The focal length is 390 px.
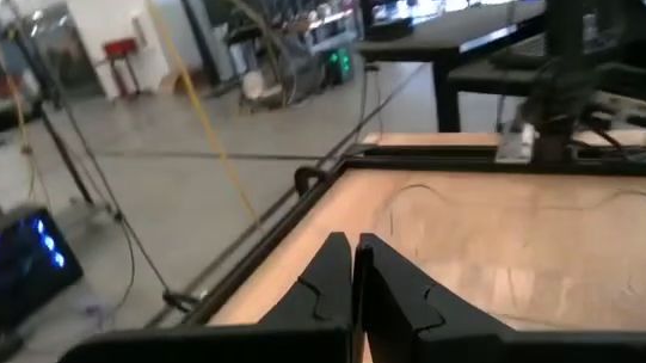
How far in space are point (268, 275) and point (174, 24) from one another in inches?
218.94

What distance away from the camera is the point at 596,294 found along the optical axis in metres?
0.41

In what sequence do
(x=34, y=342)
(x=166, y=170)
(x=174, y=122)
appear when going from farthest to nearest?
1. (x=174, y=122)
2. (x=166, y=170)
3. (x=34, y=342)

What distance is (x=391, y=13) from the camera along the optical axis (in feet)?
4.00

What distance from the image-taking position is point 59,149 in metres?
2.90

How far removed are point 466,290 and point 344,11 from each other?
5094mm

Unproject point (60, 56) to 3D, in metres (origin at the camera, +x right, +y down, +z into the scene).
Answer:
(-3.647, -1.732, 5.260)

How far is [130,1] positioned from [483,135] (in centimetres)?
590.1

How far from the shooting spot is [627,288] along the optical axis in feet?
1.33

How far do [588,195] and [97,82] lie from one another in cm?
632.0

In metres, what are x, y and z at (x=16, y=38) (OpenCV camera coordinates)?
(-1.883, -0.876, 2.319)

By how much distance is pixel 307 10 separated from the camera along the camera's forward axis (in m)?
4.76

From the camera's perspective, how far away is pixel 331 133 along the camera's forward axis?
140.28 inches

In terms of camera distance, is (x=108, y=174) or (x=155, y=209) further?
(x=108, y=174)

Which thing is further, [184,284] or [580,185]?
[184,284]

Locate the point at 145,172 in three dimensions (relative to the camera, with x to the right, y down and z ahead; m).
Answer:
(-1.683, -0.085, 3.625)

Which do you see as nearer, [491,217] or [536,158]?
[491,217]

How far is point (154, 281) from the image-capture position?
2078 millimetres

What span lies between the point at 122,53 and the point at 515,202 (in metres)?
6.11

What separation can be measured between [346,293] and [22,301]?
2.62 meters

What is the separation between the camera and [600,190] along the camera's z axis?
1.847ft

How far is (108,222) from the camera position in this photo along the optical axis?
9.335 ft

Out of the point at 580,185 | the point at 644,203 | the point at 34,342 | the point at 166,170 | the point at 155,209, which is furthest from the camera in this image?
the point at 166,170
